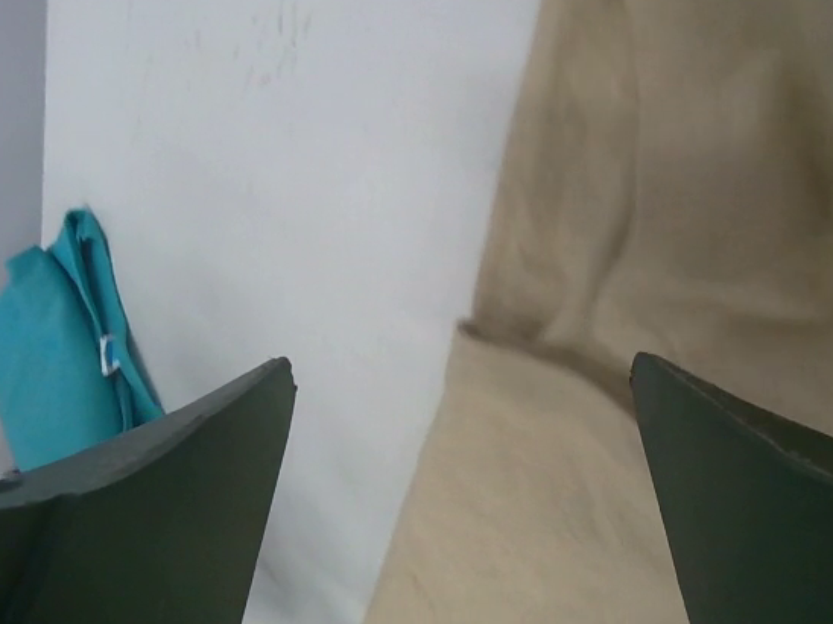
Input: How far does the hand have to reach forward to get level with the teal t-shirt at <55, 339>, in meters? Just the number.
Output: 0.168
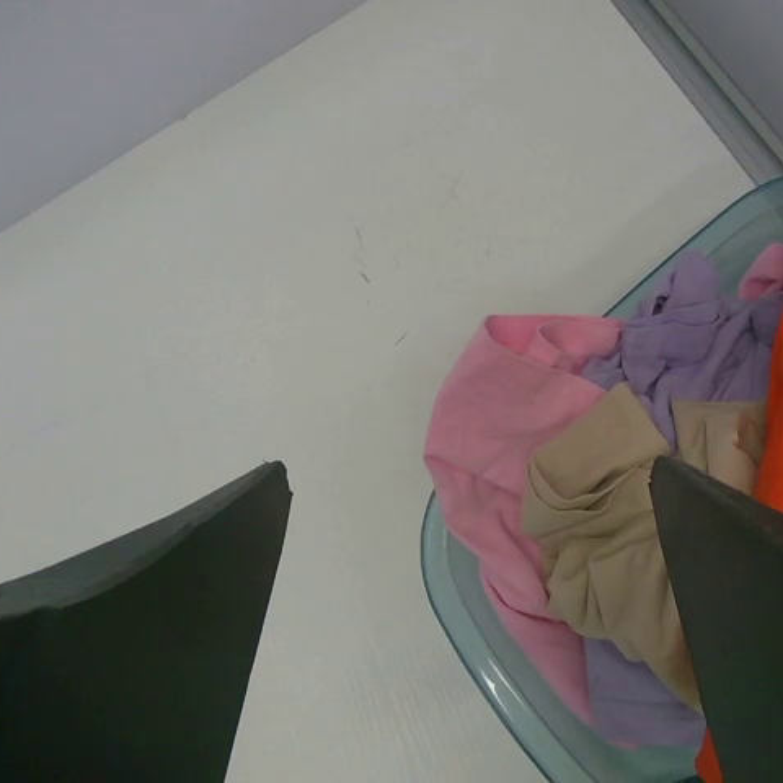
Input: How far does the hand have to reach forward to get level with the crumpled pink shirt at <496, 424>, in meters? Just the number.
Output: 0.125
